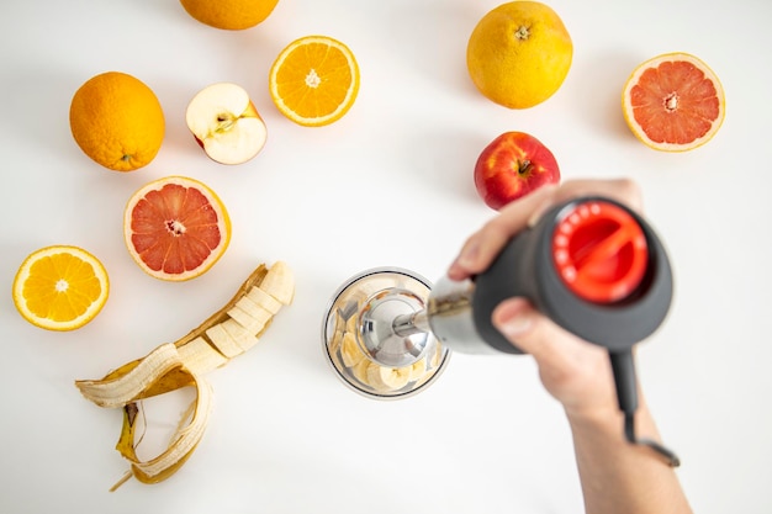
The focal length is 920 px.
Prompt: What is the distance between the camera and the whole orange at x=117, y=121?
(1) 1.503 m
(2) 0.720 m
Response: (2) 0.720 m

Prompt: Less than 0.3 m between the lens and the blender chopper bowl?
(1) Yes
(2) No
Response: (2) No

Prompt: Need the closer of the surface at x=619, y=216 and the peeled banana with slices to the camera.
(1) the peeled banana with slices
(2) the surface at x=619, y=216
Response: (2) the surface at x=619, y=216

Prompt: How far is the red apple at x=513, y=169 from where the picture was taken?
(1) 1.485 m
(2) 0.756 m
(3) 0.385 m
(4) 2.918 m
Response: (2) 0.756 m

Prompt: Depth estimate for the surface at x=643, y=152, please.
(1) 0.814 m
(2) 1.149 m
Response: (1) 0.814 m

